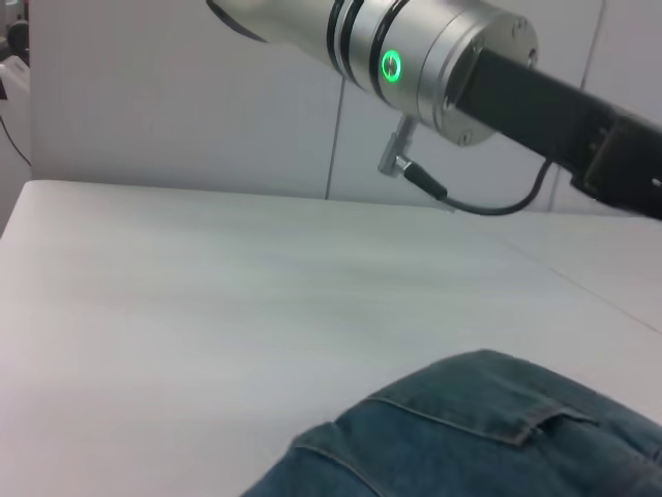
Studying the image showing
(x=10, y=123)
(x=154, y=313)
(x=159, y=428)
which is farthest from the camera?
(x=10, y=123)

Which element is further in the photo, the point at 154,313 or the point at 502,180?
the point at 502,180

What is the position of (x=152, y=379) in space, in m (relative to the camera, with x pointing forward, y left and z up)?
(0.397, 0.117, -0.082)

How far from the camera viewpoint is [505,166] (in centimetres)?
96.4

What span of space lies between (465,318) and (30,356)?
0.347 m

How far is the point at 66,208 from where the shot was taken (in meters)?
0.697

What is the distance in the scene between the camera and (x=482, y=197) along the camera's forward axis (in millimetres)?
977

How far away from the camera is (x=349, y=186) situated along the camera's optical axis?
2.989ft

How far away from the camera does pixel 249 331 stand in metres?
0.476

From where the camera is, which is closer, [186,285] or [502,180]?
[186,285]

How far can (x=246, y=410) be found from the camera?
0.377 meters

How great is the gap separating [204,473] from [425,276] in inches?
14.84

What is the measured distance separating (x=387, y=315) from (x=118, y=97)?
466mm

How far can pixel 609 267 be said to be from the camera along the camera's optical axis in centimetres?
77.8

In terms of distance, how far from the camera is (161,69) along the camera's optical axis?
0.780m

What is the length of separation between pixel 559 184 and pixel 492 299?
0.467 m

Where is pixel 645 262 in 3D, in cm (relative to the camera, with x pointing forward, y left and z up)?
(82.2, -40.0, -1.6)

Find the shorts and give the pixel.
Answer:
[486, 436]
